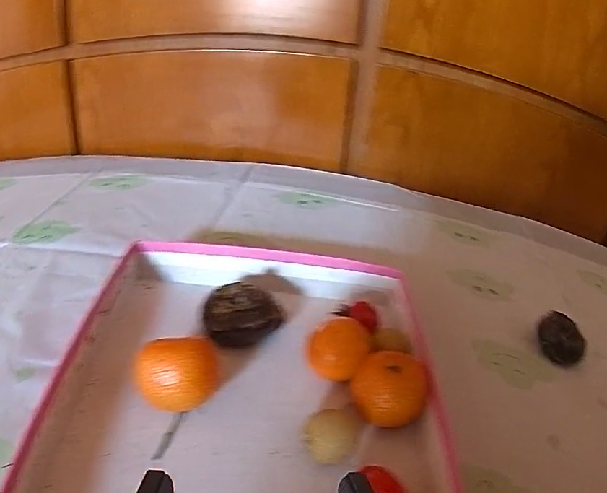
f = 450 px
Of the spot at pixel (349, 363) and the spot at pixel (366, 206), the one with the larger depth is the spot at pixel (366, 206).
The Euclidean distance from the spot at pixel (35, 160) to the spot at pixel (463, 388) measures 60.6 cm.
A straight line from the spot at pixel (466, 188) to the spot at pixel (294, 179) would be 22.2 cm long.
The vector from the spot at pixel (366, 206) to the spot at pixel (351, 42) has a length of 19.9 cm.
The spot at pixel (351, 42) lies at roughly 48.2 cm from the camera.
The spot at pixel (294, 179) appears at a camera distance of 50.4 cm.
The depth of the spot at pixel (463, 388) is 25.6 cm.
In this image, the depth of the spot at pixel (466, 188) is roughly 54.7 cm.
